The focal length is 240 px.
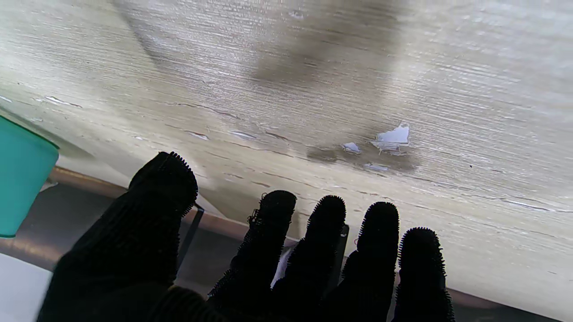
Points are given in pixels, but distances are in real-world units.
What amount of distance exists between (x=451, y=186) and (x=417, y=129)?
0.183 feet

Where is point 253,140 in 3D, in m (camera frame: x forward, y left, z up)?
(0.166, 0.018, 0.020)

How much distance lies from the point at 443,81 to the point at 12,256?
2.394ft

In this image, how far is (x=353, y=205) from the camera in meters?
0.22

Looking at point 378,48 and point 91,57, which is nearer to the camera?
point 378,48

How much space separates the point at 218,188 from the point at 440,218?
0.25 meters

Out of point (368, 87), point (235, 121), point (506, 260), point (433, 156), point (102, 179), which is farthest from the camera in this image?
point (102, 179)

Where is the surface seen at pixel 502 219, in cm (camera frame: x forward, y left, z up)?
(15.4, -14.2, -3.1)

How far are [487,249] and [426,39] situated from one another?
0.23m

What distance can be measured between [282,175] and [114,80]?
13.2 centimetres

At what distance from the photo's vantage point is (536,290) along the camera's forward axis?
0.918ft

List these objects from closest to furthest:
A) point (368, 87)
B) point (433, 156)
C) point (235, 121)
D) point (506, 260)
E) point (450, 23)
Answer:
point (450, 23), point (368, 87), point (433, 156), point (235, 121), point (506, 260)

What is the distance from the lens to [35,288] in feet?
1.50

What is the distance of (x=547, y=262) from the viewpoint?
0.19 metres

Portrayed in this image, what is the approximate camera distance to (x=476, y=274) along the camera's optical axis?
298mm

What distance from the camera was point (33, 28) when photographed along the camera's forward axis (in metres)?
0.12

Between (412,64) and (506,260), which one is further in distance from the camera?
(506,260)

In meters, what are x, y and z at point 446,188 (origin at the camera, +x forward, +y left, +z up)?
(0.142, -0.097, -0.010)

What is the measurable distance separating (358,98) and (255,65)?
0.04m

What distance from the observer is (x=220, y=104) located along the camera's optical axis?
5.43 inches

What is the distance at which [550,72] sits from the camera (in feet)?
0.22

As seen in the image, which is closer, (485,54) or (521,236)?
(485,54)

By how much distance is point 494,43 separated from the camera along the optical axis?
0.07 m
